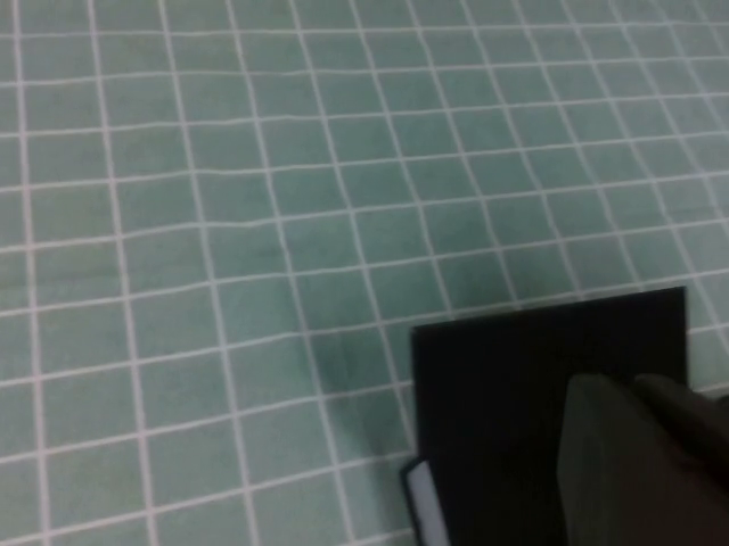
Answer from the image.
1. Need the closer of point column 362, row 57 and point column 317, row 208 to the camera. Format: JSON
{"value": "point column 317, row 208"}
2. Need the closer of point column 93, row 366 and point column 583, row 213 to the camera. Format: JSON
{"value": "point column 93, row 366"}
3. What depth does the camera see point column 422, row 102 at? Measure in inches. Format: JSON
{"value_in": 19.9}
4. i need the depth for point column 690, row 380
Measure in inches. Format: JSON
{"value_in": 17.5}
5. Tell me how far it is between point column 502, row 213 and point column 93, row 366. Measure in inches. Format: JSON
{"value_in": 10.9}
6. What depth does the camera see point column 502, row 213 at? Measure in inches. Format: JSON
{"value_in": 18.7}
